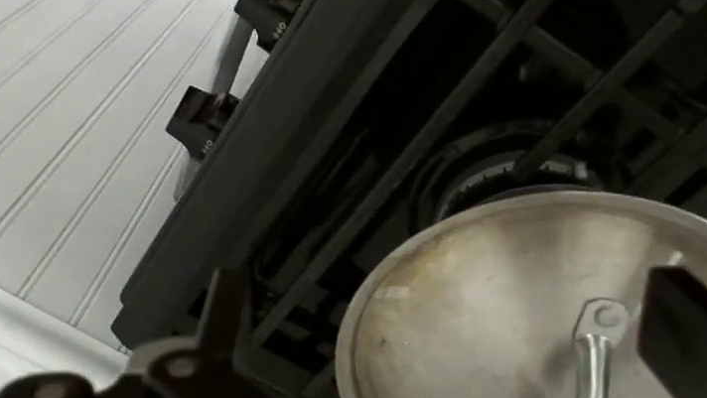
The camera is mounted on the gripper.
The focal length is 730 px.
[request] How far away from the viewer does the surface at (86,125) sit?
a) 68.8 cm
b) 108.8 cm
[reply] a)
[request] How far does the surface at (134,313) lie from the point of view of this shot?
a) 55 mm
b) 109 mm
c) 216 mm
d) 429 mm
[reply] d)
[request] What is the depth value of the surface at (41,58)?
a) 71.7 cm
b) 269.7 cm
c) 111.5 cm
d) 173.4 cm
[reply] a)
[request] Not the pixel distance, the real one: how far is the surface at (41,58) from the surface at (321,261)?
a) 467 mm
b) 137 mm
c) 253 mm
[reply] a)
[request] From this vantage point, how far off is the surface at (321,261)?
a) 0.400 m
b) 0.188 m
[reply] a)
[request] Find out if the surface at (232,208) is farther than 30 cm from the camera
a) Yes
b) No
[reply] a)
